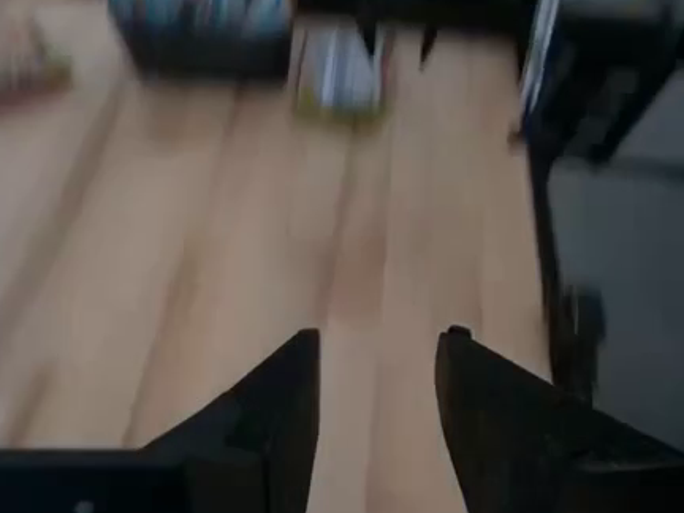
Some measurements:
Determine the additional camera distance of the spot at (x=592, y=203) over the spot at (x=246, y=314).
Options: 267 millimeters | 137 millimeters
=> 137 millimeters
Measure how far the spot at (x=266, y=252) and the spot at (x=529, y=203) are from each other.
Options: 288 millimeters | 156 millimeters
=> 288 millimeters
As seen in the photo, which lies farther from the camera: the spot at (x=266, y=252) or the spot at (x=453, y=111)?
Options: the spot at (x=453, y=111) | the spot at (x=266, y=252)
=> the spot at (x=453, y=111)
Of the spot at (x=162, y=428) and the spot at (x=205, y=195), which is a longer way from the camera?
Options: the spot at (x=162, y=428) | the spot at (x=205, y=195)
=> the spot at (x=205, y=195)
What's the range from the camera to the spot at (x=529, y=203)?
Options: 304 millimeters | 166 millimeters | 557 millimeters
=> 557 millimeters
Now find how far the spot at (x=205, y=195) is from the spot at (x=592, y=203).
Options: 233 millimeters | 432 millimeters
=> 432 millimeters
